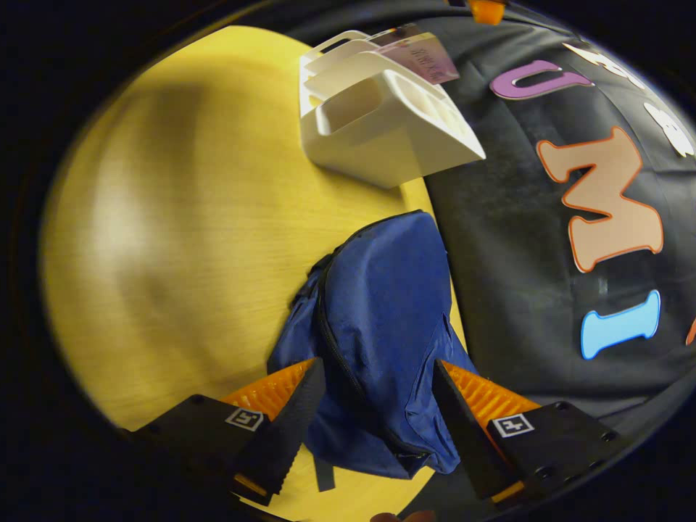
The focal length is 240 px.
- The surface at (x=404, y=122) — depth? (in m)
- In this image, the depth of the surface at (x=404, y=122) is roughly 0.18 m.
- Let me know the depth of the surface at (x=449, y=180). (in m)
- In camera coordinates, the surface at (x=449, y=180) has a depth of 0.49 m.
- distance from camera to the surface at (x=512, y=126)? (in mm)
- The surface at (x=512, y=126) has a depth from the camera of 351 mm.
